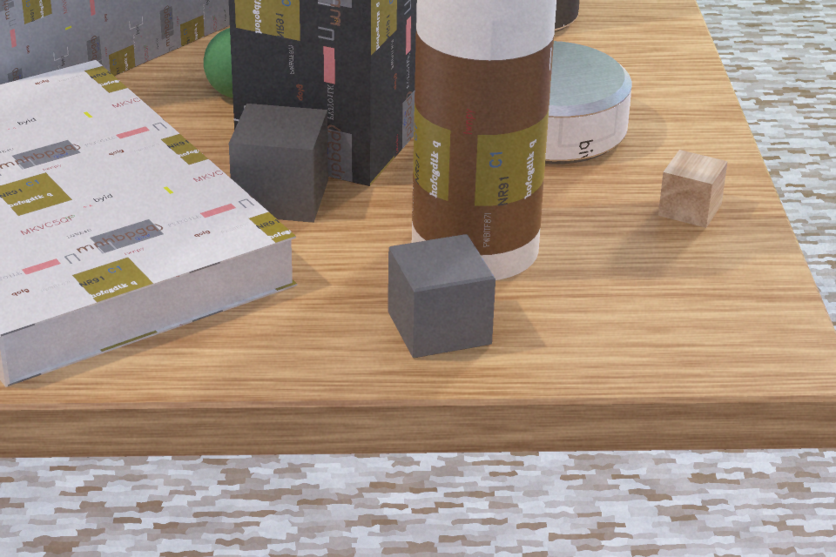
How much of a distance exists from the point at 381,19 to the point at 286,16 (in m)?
0.048

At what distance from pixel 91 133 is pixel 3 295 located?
14.7cm

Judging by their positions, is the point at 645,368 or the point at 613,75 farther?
the point at 613,75

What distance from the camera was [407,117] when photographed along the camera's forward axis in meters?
0.914

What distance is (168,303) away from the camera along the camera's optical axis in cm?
77.3

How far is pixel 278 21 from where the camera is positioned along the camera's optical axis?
33.69 inches

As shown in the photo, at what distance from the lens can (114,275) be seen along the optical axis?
0.764 m

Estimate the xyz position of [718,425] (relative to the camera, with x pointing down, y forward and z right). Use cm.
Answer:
(6.4, 75.2, 13.2)

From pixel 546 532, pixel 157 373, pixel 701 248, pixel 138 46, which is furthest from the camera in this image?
pixel 546 532

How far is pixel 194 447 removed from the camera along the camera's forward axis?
0.746 m

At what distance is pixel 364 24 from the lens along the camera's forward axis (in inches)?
32.95

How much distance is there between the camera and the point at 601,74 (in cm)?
92.2

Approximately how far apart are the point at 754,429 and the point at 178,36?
441 millimetres

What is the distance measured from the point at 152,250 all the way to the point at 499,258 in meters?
0.162

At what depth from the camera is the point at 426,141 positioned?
78.9cm

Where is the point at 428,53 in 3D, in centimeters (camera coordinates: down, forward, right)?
(-10.1, 76.4, 0.4)

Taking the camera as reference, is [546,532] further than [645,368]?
Yes
